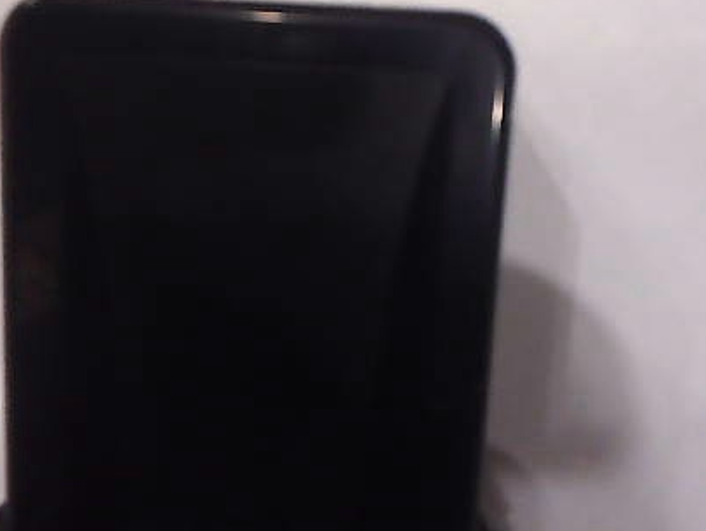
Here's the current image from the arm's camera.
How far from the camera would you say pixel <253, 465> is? 3.1 in.
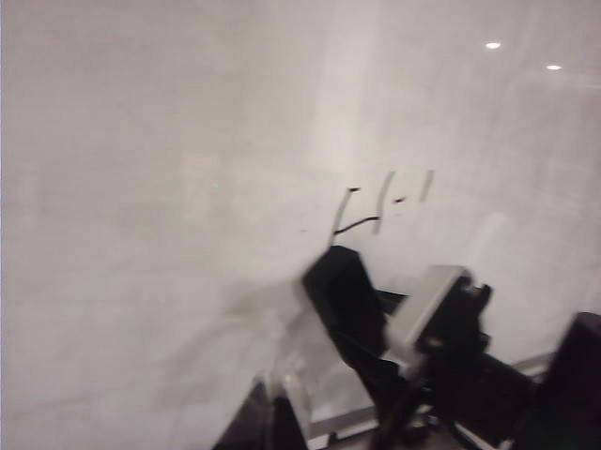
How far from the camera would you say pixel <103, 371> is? 12.0 in.
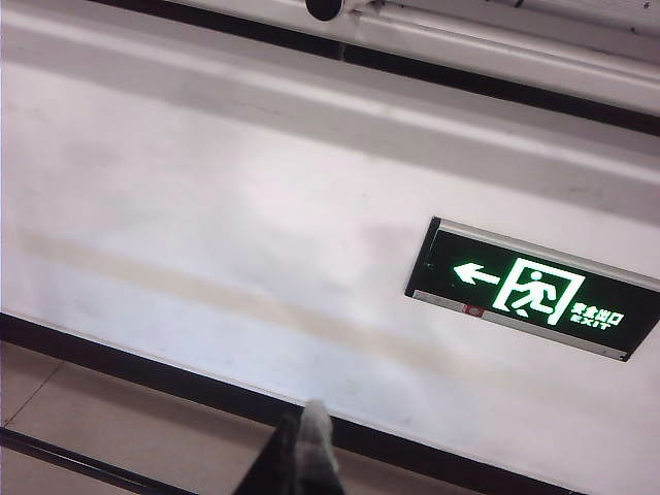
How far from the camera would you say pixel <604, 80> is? 8.8 in.
